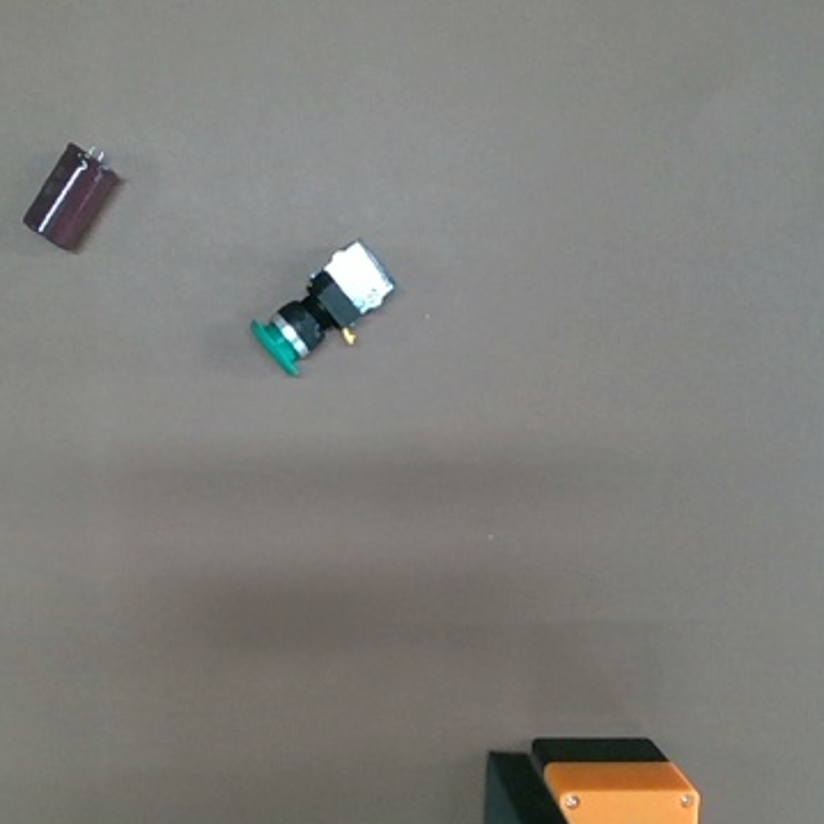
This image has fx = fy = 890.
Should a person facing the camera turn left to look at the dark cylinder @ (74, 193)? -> no
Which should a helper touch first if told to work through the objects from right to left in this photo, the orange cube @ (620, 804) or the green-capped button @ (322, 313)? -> the orange cube
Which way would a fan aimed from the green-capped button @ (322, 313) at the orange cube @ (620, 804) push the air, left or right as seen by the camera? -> right
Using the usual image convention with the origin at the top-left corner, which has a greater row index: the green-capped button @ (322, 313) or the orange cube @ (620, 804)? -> the orange cube
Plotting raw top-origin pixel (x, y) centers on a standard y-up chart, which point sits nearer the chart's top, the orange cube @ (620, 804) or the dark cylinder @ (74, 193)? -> the orange cube
